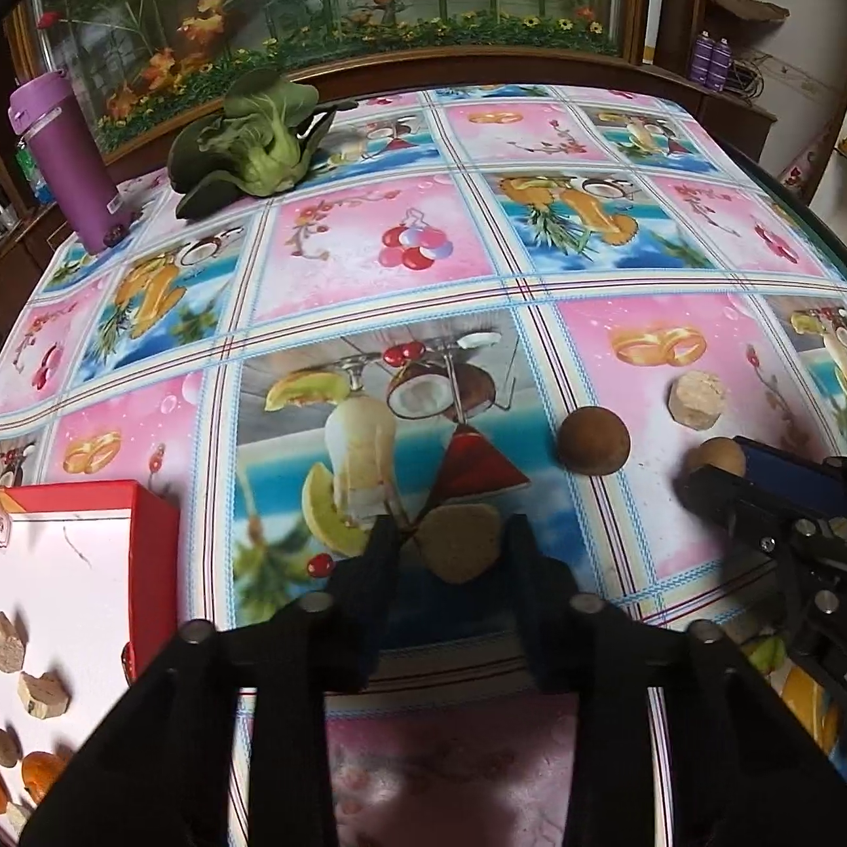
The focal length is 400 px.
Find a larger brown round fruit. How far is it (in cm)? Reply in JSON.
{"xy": [594, 441], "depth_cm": 11.6}
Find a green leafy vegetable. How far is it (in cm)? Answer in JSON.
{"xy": [257, 150], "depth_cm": 20.2}
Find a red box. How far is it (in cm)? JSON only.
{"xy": [158, 513], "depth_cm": 11.4}
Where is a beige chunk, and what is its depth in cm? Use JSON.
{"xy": [697, 399], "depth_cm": 13.0}
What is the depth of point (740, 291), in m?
0.178
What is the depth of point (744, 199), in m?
0.245
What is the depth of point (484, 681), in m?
0.101
